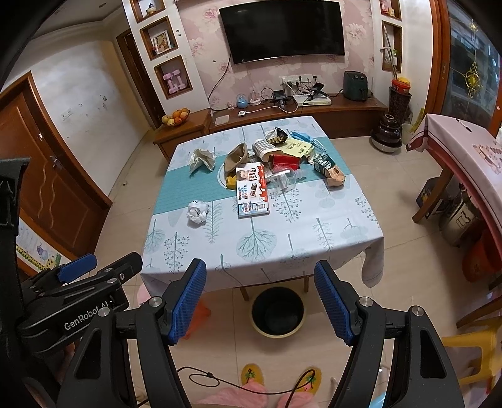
### Tell me the x, y and z of the crumpled white paper ball as seen from the camera, in centimeters, with x right, y up, z backward.
(-16.5, 0.1, -50.9)

### Where would the crumpled wrapper be in the camera's coordinate system (x right, y up, z backward)? Give x, y, z in centimeters.
(-19.8, 18.8, -65.0)

